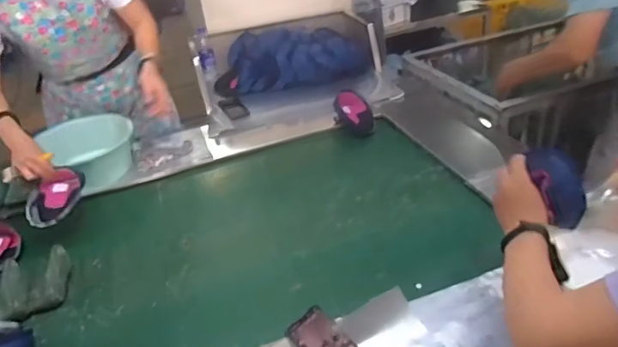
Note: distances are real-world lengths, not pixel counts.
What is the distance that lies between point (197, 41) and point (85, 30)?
67.4 centimetres

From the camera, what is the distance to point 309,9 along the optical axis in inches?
89.03

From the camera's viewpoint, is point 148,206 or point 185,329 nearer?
point 185,329

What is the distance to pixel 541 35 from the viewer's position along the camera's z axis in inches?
89.72

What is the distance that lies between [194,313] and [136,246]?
345mm

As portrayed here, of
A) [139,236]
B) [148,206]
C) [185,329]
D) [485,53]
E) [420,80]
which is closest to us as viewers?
[185,329]

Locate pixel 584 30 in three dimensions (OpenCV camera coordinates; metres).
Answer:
(0.810, -0.421, 1.418)

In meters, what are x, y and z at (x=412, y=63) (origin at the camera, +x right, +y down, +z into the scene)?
(0.412, -0.435, 1.916)

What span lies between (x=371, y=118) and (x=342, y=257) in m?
0.641

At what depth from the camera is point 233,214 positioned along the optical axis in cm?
139.4

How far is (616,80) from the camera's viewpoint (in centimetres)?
146.9

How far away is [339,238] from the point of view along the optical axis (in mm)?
1209

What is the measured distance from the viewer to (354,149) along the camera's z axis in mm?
1598

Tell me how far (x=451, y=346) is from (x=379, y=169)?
702mm

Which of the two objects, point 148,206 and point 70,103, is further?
point 70,103

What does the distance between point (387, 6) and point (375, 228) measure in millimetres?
1740

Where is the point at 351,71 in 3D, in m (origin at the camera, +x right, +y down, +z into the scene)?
(0.173, -0.415, 1.963)

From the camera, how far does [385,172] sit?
1.459 m

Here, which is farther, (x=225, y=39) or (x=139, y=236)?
(x=225, y=39)

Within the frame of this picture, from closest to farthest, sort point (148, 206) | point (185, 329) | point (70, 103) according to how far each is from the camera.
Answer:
1. point (185, 329)
2. point (148, 206)
3. point (70, 103)

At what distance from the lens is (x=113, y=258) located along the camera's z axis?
1.238 metres

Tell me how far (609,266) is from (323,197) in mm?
728

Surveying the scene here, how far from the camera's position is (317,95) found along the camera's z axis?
2.017 m
